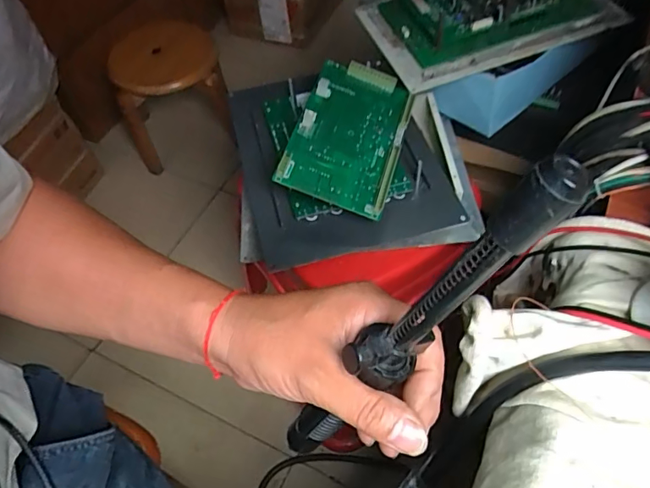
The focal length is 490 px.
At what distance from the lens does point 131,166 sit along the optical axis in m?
1.355

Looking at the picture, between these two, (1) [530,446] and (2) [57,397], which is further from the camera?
(2) [57,397]

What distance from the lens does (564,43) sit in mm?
633

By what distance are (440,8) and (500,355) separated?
51.0 centimetres

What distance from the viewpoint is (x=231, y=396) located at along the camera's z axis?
38.24 inches

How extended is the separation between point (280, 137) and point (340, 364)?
41.5 centimetres

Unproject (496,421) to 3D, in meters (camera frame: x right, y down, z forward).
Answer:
(0.124, 0.128, 0.356)

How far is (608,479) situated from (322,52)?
1.395 metres

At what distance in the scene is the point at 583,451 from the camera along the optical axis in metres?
0.276

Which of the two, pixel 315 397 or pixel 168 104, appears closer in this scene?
pixel 315 397

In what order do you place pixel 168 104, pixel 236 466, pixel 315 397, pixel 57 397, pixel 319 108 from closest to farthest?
pixel 315 397 < pixel 57 397 < pixel 319 108 < pixel 236 466 < pixel 168 104

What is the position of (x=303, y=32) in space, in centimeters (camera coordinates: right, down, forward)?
(-6.3, -61.3, 143.5)

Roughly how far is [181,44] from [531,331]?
3.446 ft

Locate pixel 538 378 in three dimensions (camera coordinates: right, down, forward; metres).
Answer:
(0.137, 0.086, 0.316)

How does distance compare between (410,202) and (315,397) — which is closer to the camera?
(315,397)

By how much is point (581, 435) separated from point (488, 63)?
49.3 centimetres

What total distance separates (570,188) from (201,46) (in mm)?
1094

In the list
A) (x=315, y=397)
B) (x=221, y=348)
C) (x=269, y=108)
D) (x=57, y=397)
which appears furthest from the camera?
(x=269, y=108)

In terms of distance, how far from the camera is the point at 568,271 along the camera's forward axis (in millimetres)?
381

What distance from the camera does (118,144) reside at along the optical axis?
1.349m

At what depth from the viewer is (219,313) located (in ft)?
0.927

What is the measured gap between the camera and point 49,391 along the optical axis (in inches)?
15.99

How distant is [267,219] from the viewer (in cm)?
56.7
